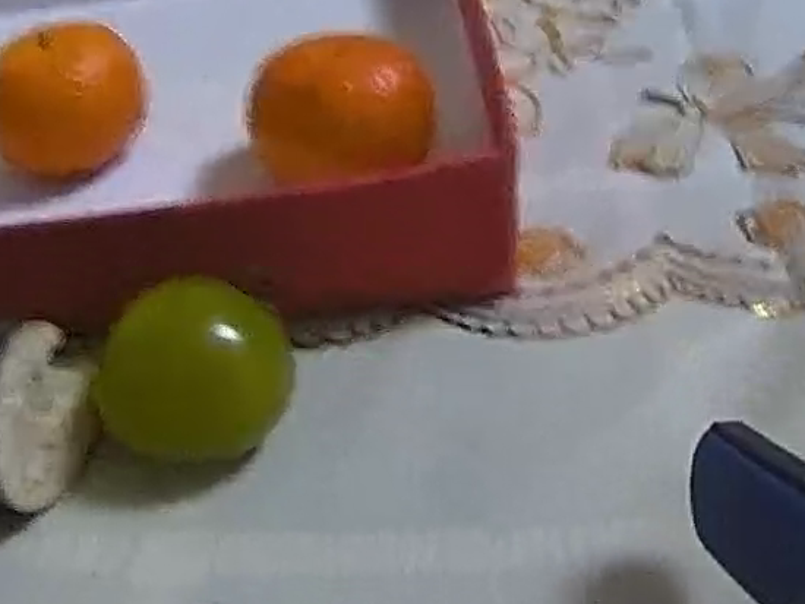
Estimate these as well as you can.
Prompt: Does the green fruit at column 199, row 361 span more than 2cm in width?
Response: Yes

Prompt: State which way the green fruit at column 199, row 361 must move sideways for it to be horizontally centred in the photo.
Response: right

